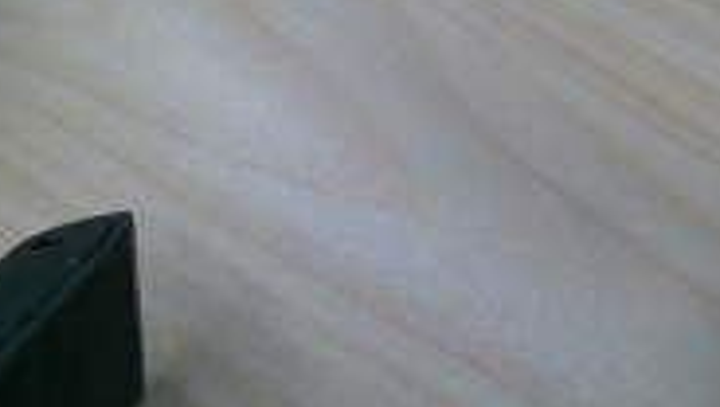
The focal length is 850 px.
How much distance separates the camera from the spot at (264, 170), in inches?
about 4.7 in
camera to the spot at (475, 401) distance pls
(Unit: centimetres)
about 10.3 cm
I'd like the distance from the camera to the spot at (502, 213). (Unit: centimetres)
about 11.5 cm
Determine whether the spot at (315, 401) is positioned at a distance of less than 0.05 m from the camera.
no
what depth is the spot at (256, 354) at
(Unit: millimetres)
about 107 mm
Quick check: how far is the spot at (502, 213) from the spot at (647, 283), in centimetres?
about 2.1 cm
